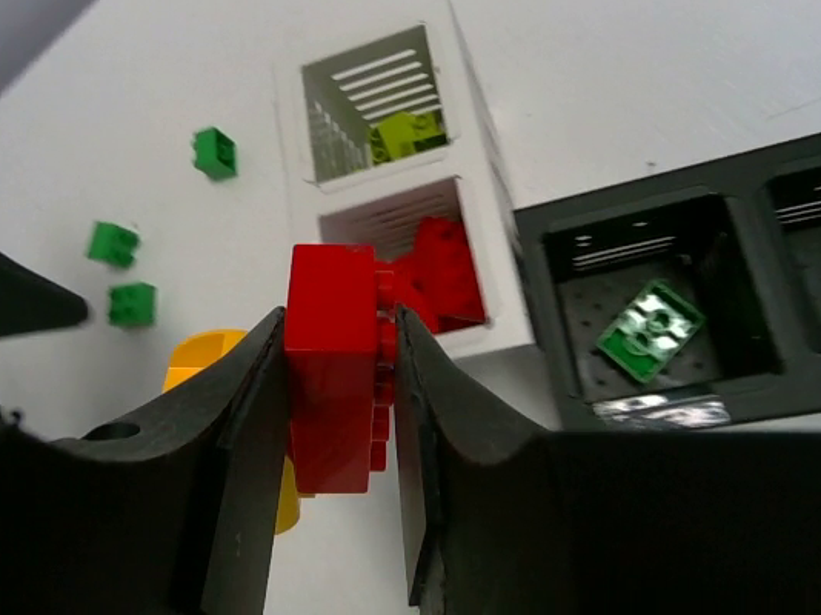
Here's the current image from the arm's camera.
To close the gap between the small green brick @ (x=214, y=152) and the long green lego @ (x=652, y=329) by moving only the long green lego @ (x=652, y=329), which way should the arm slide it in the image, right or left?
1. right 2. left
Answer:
2
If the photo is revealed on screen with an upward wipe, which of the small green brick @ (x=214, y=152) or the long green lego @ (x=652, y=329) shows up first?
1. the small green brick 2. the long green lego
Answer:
2
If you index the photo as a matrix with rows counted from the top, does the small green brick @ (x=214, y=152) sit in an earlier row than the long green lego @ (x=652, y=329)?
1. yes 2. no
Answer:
1
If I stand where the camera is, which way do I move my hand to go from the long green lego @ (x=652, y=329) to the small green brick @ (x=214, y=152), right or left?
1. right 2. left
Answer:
2
